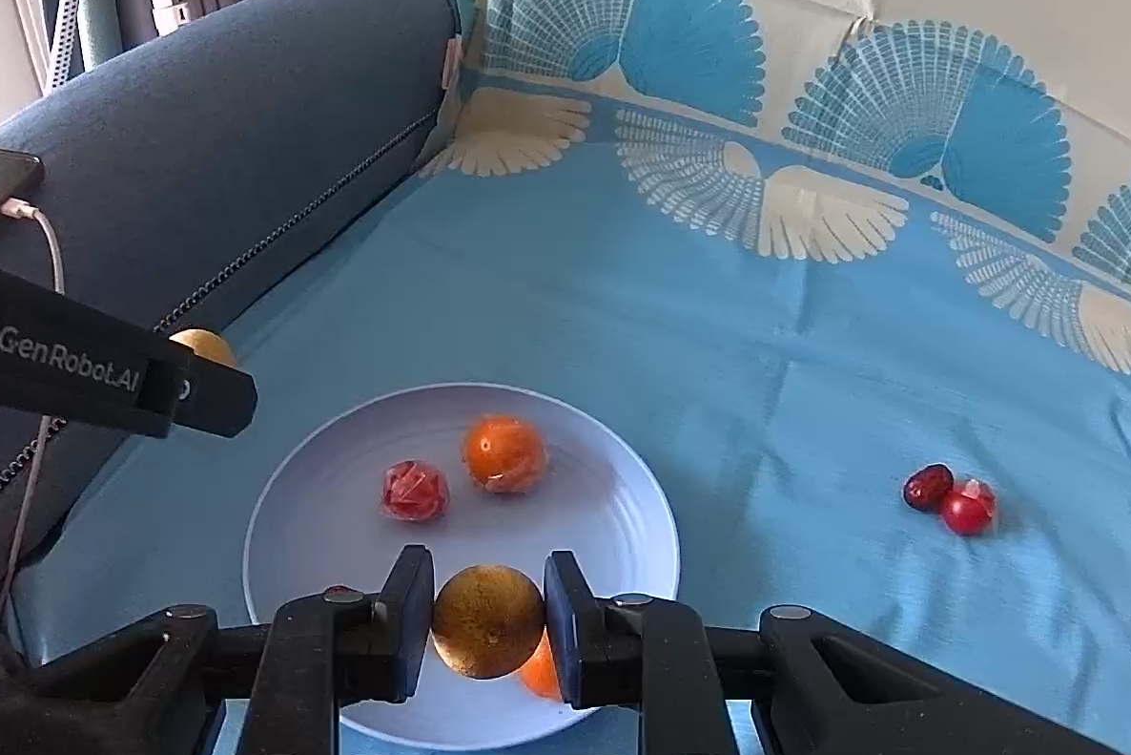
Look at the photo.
Query: To bring the orange fruit at (503, 450) to the pale blue plate at (318, 528), should the robot move it toward the left or the right side of the image?
Result: Left
Query: Could you work out how the pale blue plate at (318, 528) must move to reach the red fruit at (413, 493), in terms of the camera's left/right, up/down and forward/back? In millimeters, please. No need to be exact.
Result: Right by 48 mm; up by 19 mm; back by 5 mm
Query: I'm curious, is the red fruit at (413, 493) wider than 20 mm?
Result: Yes
